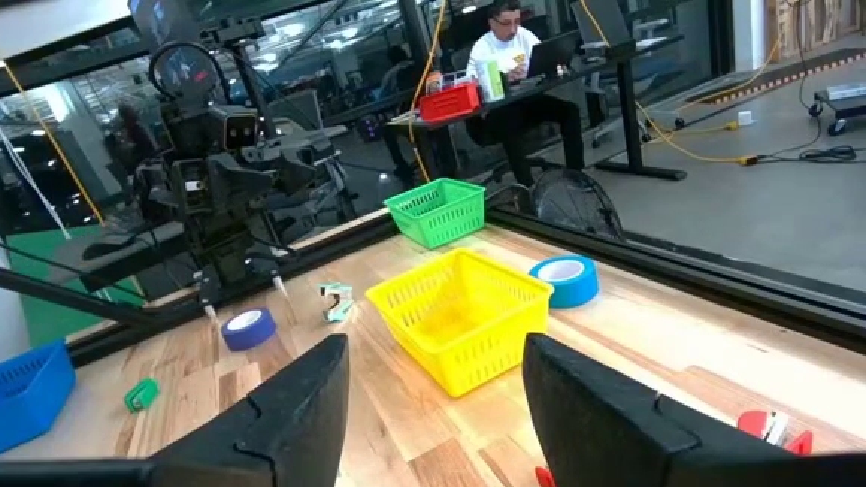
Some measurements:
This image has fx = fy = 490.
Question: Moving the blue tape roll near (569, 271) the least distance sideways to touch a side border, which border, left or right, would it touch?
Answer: right

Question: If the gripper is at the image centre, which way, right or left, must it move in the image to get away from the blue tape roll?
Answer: left

